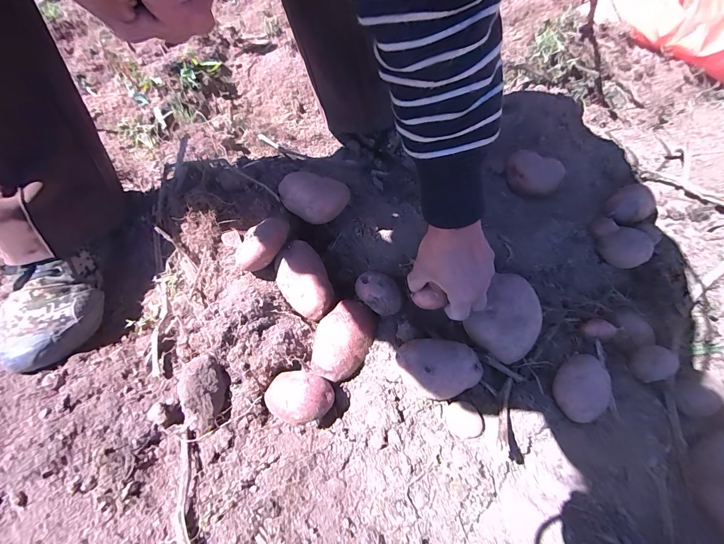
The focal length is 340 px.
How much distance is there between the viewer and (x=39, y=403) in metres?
0.32

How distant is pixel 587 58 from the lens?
1.987ft

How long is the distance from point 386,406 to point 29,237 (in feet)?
1.35

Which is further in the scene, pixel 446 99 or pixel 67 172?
pixel 67 172

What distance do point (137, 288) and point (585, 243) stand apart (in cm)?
58.5

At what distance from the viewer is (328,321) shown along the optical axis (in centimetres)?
38.9

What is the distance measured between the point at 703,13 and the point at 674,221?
44.7 centimetres

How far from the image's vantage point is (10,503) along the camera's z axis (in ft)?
0.99

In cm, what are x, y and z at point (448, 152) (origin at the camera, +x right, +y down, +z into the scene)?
(6.4, -9.0, 25.4)

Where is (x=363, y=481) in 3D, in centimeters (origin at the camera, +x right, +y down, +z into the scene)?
(0.2, 19.7, 32.0)

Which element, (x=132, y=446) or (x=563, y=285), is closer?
(x=132, y=446)

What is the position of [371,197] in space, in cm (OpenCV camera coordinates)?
(1.3, -10.3, 47.2)

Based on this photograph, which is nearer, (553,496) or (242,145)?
(553,496)

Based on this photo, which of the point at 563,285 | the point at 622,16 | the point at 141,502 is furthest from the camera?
the point at 622,16

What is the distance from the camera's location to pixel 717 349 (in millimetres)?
392

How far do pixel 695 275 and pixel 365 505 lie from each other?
0.48 metres

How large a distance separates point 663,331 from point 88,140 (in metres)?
0.71

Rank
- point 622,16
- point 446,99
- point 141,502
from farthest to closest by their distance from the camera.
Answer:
point 622,16 > point 141,502 > point 446,99

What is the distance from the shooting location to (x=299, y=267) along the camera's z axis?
1.281ft

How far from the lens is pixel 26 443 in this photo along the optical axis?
302 mm

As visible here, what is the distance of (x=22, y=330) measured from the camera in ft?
1.13

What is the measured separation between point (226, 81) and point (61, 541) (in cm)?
73.4

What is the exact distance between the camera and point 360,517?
304 mm
